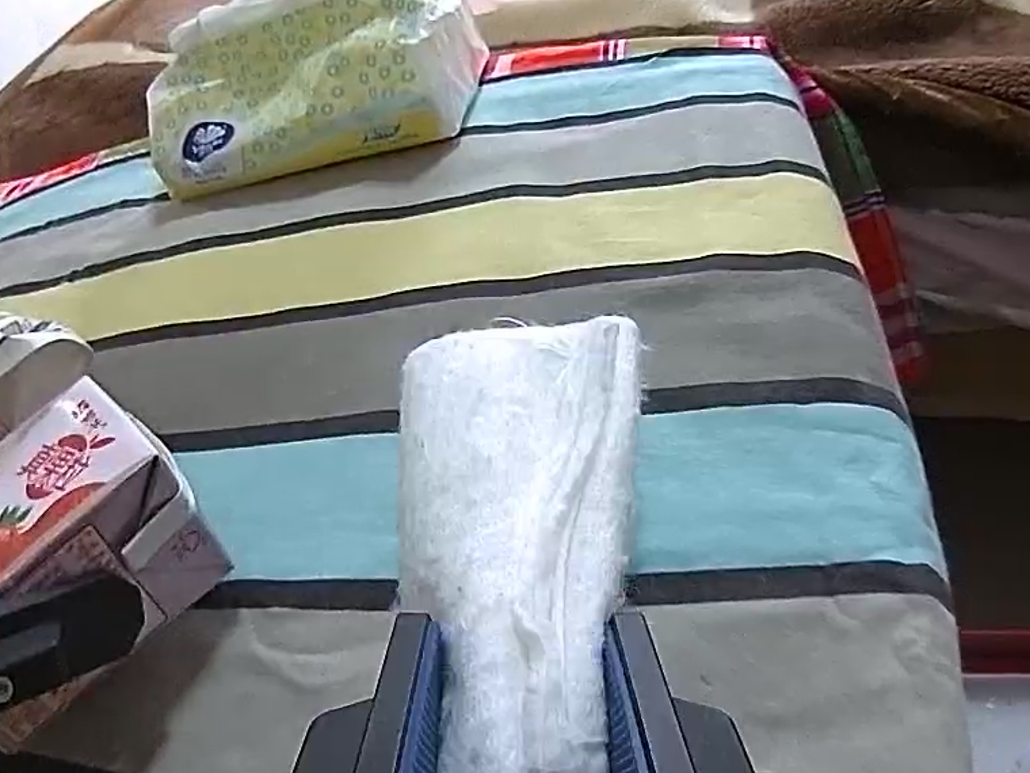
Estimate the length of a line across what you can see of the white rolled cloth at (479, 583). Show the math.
Real size ≈ 3.6 cm
Edges: (401, 581), (623, 589)
Size in pixels = √((623 − 401)² + (589 − 581)²) = 222 px
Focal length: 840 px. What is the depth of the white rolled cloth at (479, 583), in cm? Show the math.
Distance from the camera = focal length × real size / size in pixels = 840 × 3.6 / 222 = 13.6 cm
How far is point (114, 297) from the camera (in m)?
0.293
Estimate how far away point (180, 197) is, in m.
0.331
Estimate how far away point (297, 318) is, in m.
0.252
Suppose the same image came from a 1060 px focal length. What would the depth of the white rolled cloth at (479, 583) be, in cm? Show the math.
Distance from the camera = focal length × real size / size in pixels = 1060 × 3.6 / 222 = 17.2 cm
